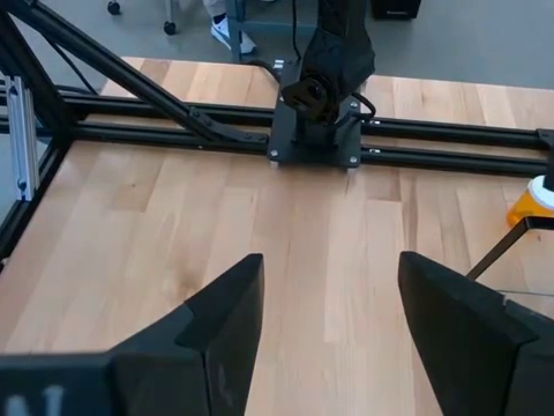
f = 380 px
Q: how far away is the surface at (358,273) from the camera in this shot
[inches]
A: 17.1 in
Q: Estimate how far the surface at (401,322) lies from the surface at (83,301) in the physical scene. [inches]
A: 13.9 in
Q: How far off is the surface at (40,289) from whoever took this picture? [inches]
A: 17.2 in
